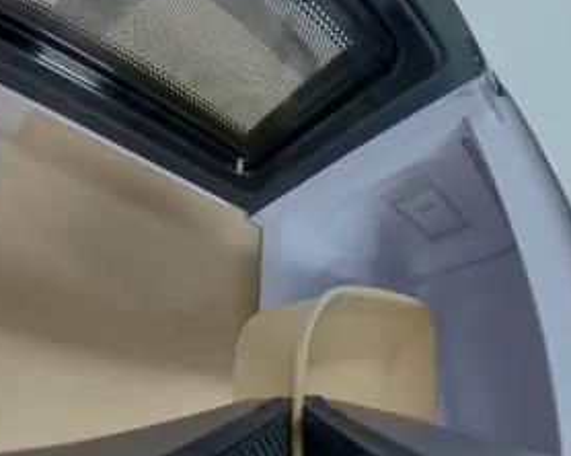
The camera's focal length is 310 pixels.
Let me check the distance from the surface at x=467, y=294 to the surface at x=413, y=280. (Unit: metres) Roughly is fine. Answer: Straight line: 0.07 m.
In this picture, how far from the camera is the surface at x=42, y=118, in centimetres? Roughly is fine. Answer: It's 20 cm away.
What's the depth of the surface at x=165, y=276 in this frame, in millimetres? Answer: Roughly 235 mm.
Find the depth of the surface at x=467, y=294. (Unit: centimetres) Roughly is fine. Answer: Close to 35 cm.
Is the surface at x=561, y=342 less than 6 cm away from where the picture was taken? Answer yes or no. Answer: No
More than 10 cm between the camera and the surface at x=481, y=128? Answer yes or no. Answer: Yes
